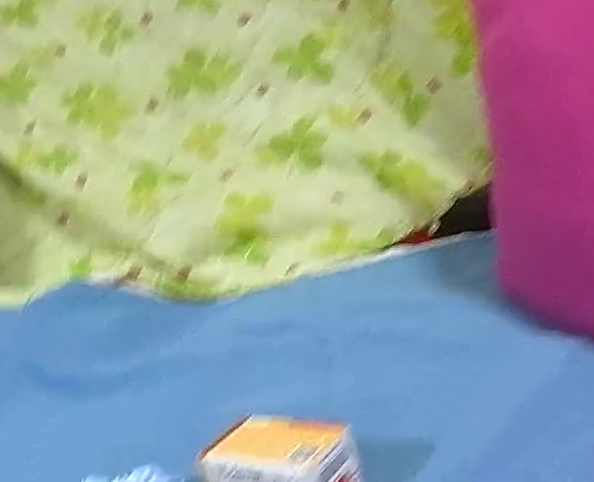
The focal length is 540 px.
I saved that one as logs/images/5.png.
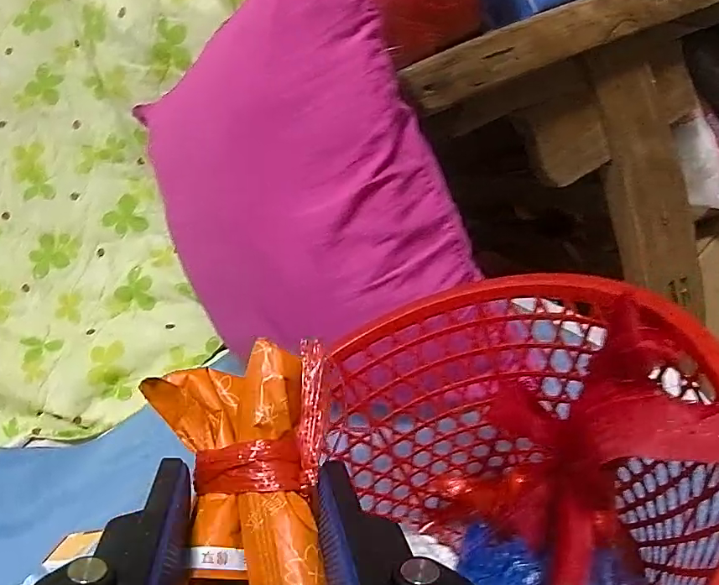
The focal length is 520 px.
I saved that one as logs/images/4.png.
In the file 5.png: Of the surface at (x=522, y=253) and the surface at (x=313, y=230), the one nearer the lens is the surface at (x=522, y=253).
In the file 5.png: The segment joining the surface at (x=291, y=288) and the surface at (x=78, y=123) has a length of 0.563 m.
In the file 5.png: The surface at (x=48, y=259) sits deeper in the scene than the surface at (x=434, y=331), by 0.532 m.
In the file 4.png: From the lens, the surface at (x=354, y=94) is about 0.307 m away.
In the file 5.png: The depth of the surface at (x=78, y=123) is 0.951 m.
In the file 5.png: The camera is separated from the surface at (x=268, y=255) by 0.833 m.
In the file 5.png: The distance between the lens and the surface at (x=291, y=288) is 0.661 m.
